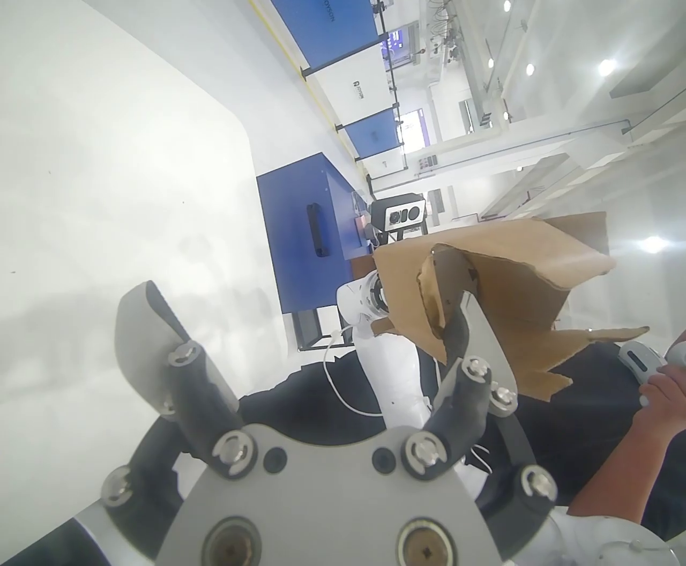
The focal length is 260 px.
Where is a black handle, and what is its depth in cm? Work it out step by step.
Pixel: (313, 209)
Edge pixels: (312, 203), (323, 256)
Size in the image = sqrt((323 - 312)**2 + (256 - 203)**2) = 54 px
Actual size ~ 14.1 cm
Distance = focal length * actual size / size in the image = 260 * 14.1 / 54 = 67.9 cm
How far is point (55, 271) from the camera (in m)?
0.237
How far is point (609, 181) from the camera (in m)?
4.467
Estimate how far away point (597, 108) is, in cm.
400.9
